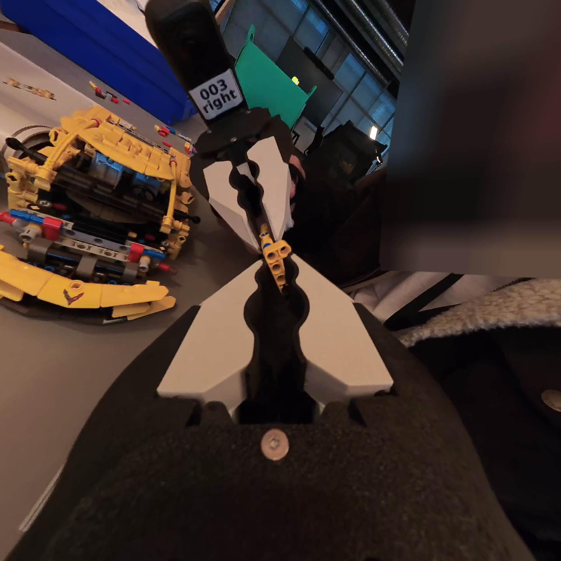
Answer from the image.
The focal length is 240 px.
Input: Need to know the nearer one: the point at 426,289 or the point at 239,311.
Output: The point at 239,311.
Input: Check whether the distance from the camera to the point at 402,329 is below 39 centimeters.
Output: Yes.
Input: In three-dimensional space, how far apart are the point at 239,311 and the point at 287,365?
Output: 13.2 centimeters.
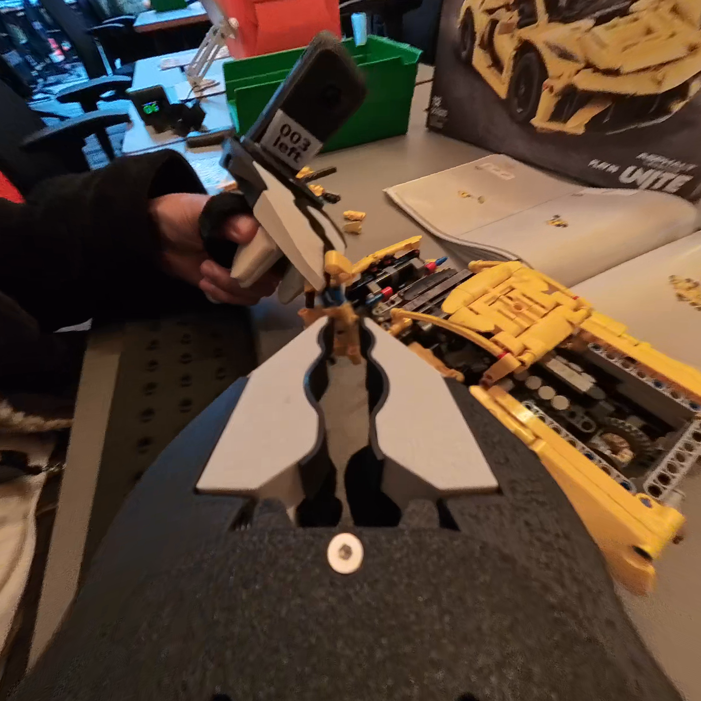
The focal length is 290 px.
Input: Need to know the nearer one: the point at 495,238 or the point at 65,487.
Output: The point at 65,487.
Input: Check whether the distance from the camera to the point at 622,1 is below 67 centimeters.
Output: Yes.
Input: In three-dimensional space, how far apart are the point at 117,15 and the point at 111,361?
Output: 409.6 centimeters.
